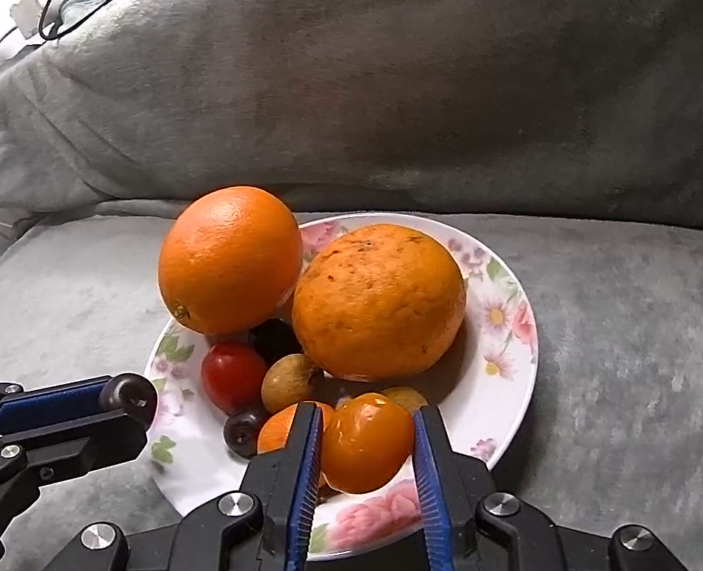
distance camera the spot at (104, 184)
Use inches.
The spot at (104, 184) sits about 15.5 in away.
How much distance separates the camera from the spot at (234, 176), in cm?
I'd estimate 32.2 cm.
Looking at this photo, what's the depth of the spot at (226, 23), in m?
It's 0.226 m away.
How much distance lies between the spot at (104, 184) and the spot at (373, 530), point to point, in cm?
Approximately 40.6 cm.
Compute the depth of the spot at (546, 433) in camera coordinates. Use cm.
Approximately 16.4 cm.
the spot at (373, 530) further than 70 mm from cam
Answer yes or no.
Yes
